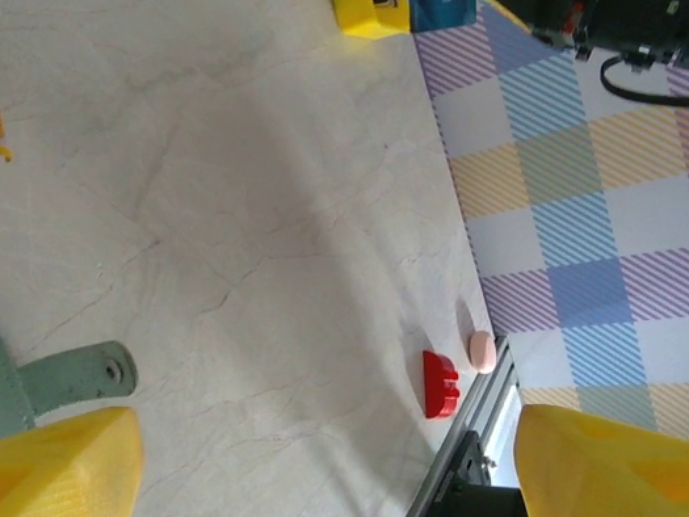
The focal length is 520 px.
Question: Please report how much more distance separates the camera from pixel x=265, y=416 than from pixel x=641, y=492. Give it in inches. Digits only.
Answer: 9.6

Question: Please report how much more distance separates the camera from pixel x=580, y=315 than from pixel x=105, y=396. Give it in inches. Digits only.
Answer: 20.1

Question: Please report how much more distance separates the camera from pixel x=537, y=328 than from pixel x=292, y=511. Give it in inches. Digits only.
Answer: 16.6

Question: What distance separates pixel x=580, y=315 from pixel x=305, y=508? Give it in inches. Digits only.
Answer: 20.3

Question: Distance of pixel x=305, y=508 from the lens? Give it in inches. Digits only.
Answer: 12.8

